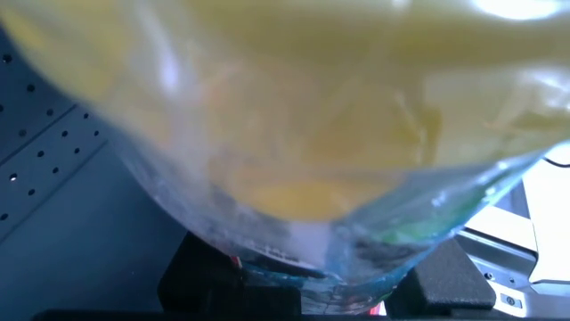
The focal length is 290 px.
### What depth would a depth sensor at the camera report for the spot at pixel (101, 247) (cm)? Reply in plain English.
About 26.1cm.

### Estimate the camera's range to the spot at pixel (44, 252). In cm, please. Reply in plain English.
Roughly 24.3cm from the viewpoint.

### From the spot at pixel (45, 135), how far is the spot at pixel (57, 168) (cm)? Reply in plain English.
Estimated: 3.4cm.

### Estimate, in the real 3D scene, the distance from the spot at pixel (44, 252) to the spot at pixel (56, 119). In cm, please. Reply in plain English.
Best guess: 11.3cm.

